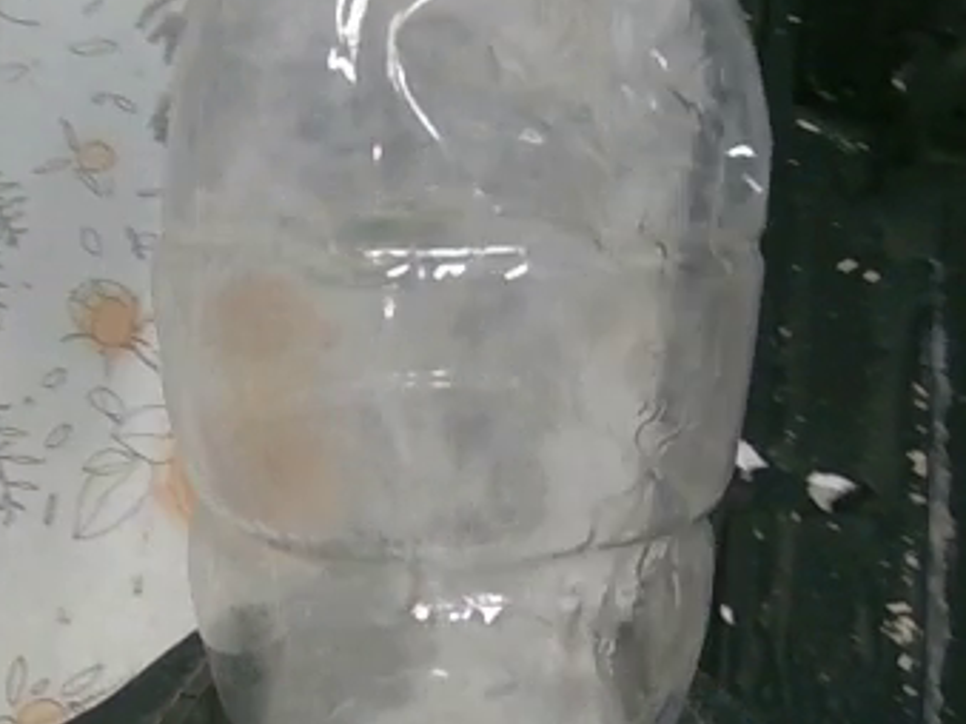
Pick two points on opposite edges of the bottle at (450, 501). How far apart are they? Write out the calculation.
Actual size ≈ 4.9 cm
Edge pixels: (192, 501), (716, 501)
Apparent size = 716 - 192 = 524 px
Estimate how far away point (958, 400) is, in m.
0.340
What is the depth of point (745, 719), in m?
0.107
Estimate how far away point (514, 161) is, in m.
0.092
